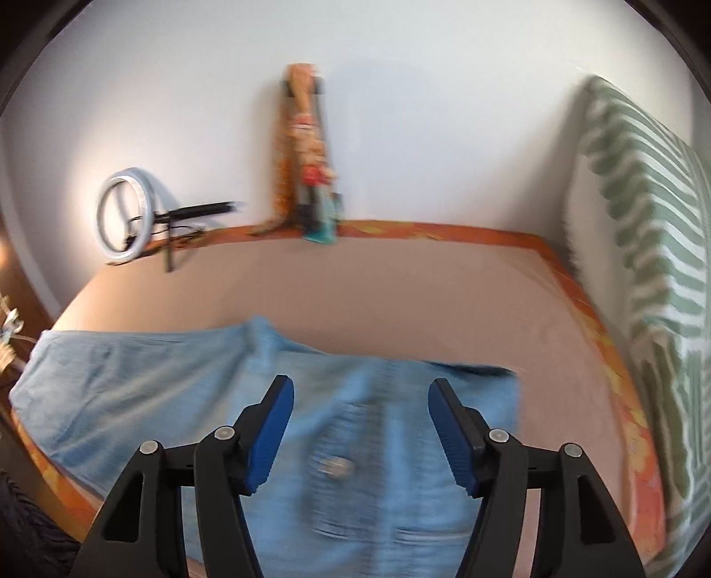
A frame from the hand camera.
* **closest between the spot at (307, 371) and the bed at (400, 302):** The spot at (307, 371).
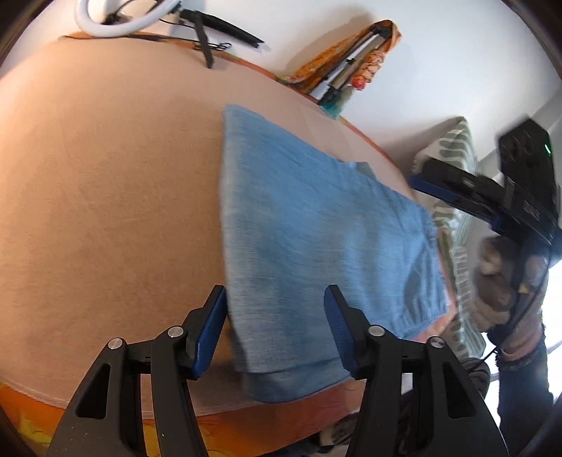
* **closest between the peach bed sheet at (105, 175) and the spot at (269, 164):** The peach bed sheet at (105, 175).
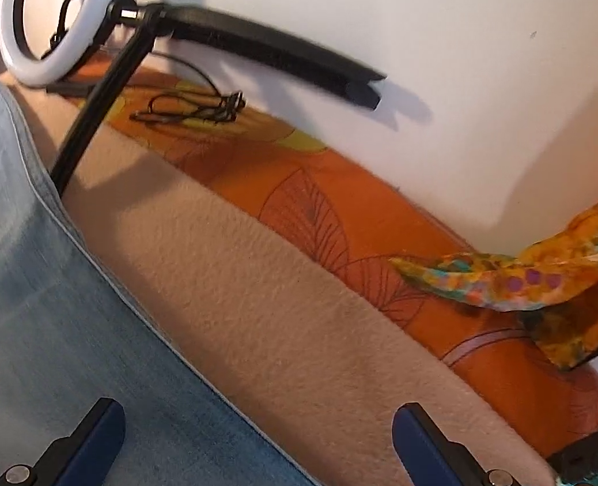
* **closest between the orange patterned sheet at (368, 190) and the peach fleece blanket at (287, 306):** The peach fleece blanket.
